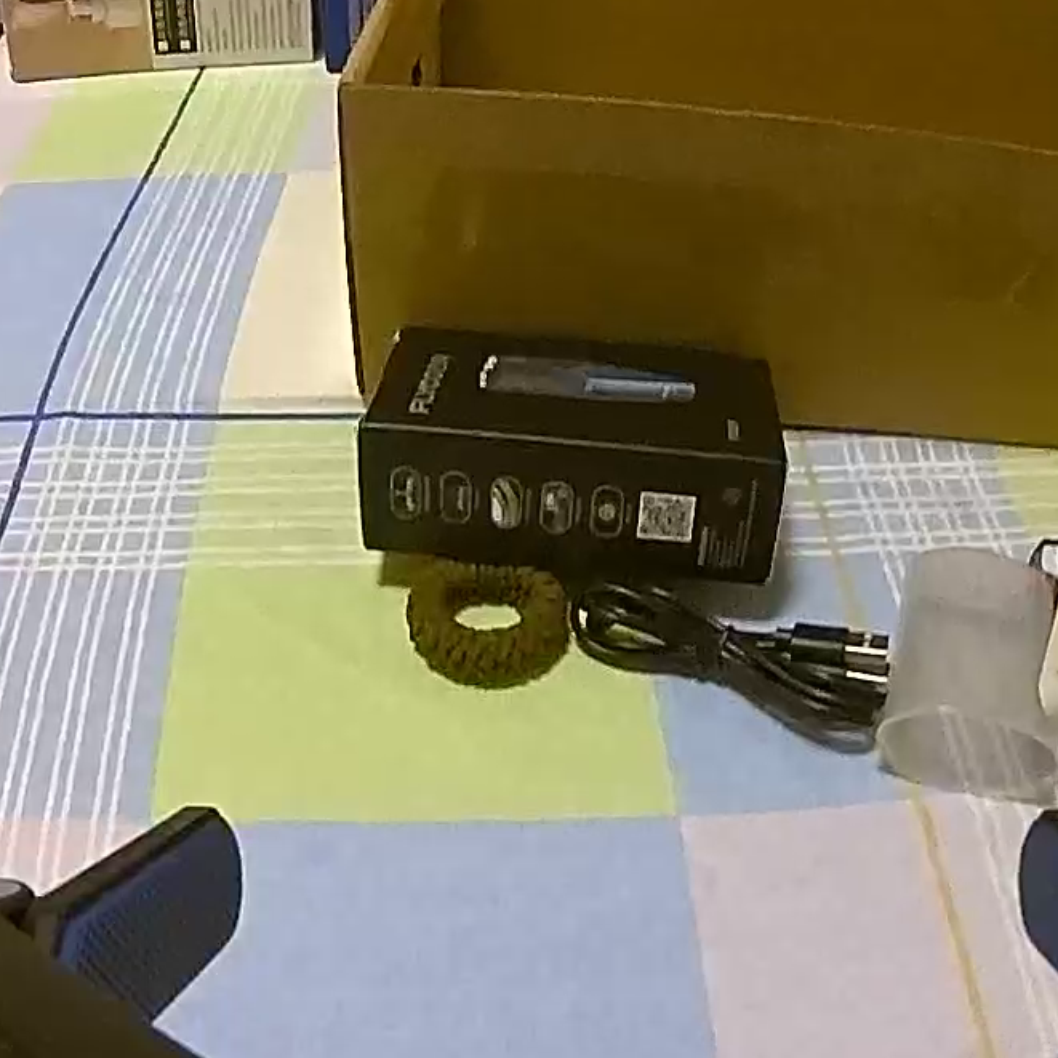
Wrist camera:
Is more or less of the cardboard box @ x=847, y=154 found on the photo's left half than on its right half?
less
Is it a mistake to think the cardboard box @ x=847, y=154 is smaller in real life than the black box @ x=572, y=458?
yes
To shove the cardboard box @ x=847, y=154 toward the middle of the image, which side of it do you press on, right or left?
right
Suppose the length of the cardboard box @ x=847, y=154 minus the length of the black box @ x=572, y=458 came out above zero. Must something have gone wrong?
no
